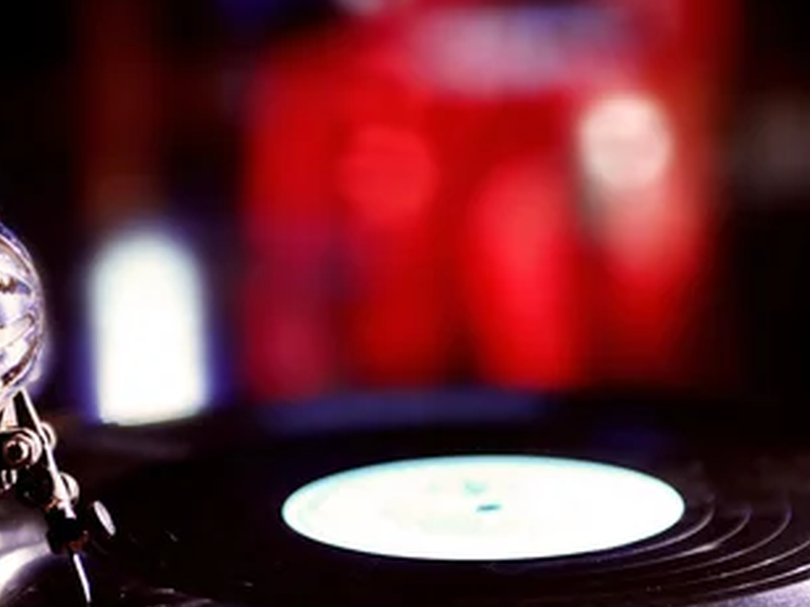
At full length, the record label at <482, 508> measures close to 0.089 m.
